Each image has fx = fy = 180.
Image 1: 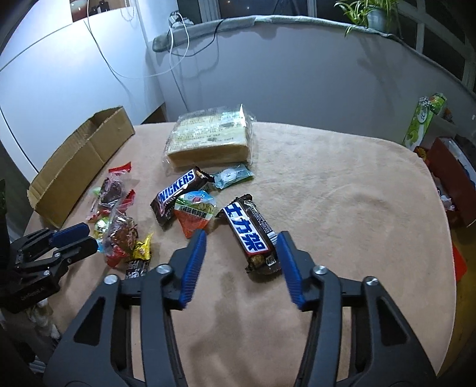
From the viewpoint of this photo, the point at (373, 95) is 46.6 centimetres away.
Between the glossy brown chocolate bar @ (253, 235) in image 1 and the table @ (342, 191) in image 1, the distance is 11.5 centimetres.
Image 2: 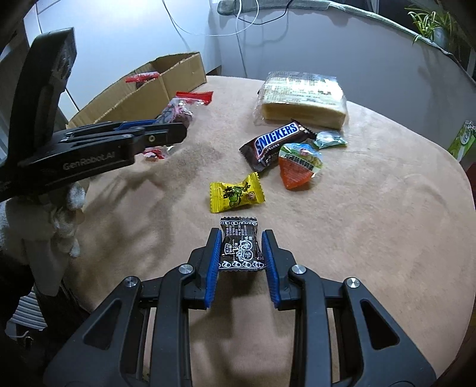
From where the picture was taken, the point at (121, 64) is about 34.0 centimetres away.
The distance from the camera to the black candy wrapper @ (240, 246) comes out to 10.9 centimetres.
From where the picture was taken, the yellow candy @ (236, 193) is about 15.6 centimetres away.
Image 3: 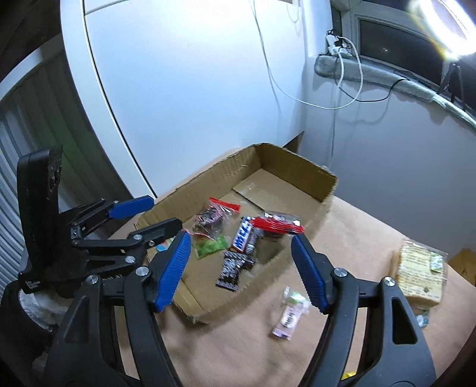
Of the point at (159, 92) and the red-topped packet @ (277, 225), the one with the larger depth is the point at (159, 92).
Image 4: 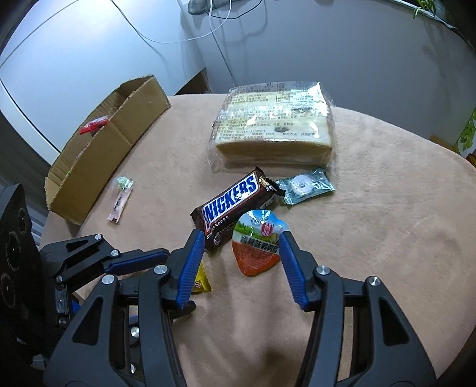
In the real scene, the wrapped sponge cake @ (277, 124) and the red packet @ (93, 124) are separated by 23.7 centimetres, point to point.
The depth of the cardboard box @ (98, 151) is 18.7 centimetres.
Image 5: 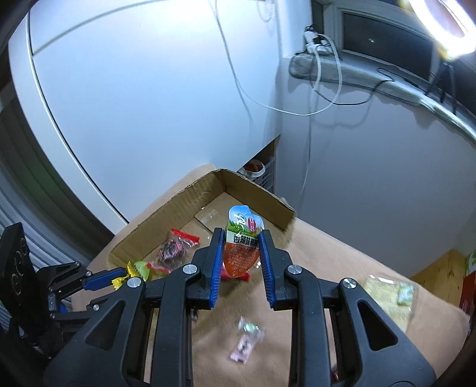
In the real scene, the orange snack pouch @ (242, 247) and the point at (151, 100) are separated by 30.6 centimetres, point to point.
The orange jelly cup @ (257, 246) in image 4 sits 12.0 centimetres from the camera.
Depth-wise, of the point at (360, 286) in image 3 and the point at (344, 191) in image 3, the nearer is the point at (360, 286) in image 3.
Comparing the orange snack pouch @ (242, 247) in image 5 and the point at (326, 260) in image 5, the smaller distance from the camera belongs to the orange snack pouch @ (242, 247) in image 5.
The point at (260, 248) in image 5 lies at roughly 10.3 centimetres from the camera.
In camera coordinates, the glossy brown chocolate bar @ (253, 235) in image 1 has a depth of 14.5 centimetres.
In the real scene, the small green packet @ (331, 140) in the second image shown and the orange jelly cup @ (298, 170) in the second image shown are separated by 6.7 centimetres, point to point.
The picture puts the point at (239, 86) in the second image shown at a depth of 28.2 centimetres.
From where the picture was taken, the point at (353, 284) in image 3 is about 6.1 centimetres away.
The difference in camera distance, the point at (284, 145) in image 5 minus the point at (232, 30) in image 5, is 42.0 centimetres.
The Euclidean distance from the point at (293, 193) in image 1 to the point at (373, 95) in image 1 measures 61.5 centimetres.
